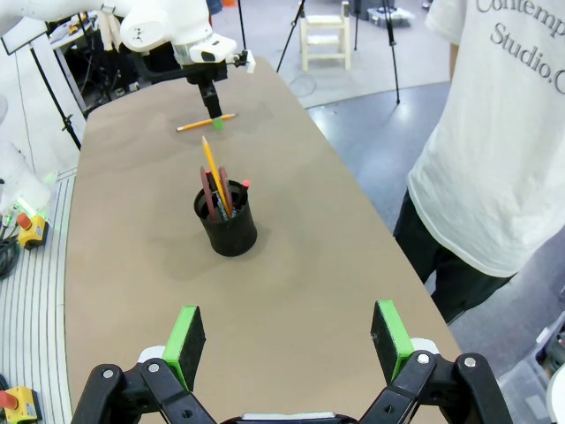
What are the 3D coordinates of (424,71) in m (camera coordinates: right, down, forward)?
(1.344, -1.413, 2.628)

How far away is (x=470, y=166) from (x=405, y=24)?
4.073 meters

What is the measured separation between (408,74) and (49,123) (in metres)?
2.883

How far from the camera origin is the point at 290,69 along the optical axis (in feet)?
8.831

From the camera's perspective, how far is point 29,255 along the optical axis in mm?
723

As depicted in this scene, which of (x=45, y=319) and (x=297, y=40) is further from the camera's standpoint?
(x=297, y=40)

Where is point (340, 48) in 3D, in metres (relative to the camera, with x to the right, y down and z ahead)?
(0.542, -1.629, 2.706)

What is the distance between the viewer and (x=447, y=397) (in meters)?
0.086

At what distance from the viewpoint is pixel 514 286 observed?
4.449ft

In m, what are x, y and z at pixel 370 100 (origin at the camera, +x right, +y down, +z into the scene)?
(0.693, -0.953, 2.365)

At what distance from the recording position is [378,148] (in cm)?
202.3

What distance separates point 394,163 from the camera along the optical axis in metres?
1.934

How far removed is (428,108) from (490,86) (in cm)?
219.1

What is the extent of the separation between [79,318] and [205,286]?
247 millimetres

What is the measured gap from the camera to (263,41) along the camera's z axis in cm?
305.1

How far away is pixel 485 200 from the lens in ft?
1.568

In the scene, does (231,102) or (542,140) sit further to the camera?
(231,102)

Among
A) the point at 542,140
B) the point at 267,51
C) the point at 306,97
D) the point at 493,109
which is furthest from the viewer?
the point at 267,51

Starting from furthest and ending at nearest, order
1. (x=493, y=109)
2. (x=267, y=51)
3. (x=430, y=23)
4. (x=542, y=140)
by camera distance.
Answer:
(x=267, y=51)
(x=430, y=23)
(x=493, y=109)
(x=542, y=140)

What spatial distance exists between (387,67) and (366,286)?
2.821m

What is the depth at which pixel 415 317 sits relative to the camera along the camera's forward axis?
0.439 meters

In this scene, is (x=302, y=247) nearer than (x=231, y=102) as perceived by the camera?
Yes

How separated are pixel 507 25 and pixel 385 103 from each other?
7.174ft
